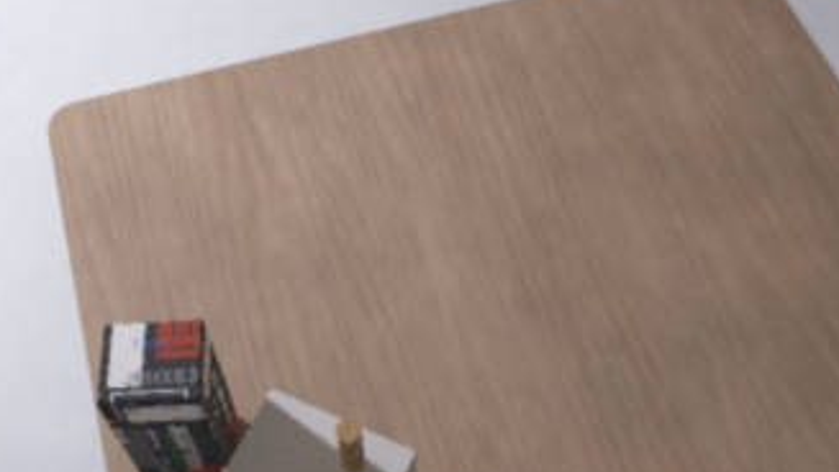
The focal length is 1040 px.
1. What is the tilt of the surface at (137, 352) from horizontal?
0 degrees
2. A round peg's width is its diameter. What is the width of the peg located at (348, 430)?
0.010 metres
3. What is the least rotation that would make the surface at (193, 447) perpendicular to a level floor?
0 degrees
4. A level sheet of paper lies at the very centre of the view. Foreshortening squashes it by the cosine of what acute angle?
34 degrees
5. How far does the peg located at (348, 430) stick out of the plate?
0.032 metres
